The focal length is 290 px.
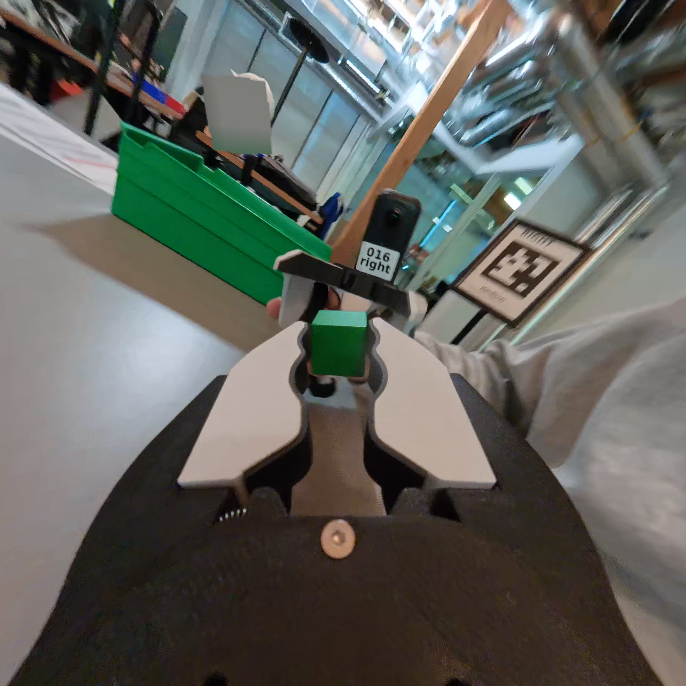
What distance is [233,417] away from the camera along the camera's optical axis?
7.8 centimetres

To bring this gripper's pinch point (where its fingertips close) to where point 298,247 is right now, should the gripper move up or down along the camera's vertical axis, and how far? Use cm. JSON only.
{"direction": "up", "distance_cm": 11.4}

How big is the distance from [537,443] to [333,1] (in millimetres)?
5352

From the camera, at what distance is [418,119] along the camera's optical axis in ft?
8.22

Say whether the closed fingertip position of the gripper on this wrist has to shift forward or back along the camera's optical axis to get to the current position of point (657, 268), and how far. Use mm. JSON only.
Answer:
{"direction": "forward", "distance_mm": 2029}

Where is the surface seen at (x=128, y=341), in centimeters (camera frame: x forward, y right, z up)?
(21.4, -16.0, 0.1)

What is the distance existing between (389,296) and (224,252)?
0.27m

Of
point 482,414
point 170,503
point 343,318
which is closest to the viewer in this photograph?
point 170,503

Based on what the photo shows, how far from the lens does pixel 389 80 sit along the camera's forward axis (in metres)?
4.29

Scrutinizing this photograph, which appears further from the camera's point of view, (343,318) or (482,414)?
(343,318)

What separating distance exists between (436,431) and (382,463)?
0.02 m

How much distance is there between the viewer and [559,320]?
2.62 metres

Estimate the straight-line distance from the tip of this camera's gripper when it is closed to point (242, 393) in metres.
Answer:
0.07

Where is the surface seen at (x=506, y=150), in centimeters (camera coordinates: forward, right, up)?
(363.8, 207.1, 242.7)

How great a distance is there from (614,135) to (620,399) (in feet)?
9.82

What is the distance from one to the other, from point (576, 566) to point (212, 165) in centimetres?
211.5

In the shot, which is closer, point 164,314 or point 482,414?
point 482,414

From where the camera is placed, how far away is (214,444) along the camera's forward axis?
0.07 m

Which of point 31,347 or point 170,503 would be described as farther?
point 31,347

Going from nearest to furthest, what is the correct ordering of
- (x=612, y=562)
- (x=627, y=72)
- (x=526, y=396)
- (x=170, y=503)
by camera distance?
(x=170, y=503)
(x=612, y=562)
(x=526, y=396)
(x=627, y=72)

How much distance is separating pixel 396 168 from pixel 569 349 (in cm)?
285.1

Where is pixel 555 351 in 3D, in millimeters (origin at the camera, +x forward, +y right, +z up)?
(336, 248, -10)

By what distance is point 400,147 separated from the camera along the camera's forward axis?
2.59 meters

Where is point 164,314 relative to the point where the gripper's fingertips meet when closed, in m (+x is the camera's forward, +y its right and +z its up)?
(0.121, -0.164, 0.017)

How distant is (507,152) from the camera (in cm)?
359.9

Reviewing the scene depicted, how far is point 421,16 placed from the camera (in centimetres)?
309.2

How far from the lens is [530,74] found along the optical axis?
2.10 meters
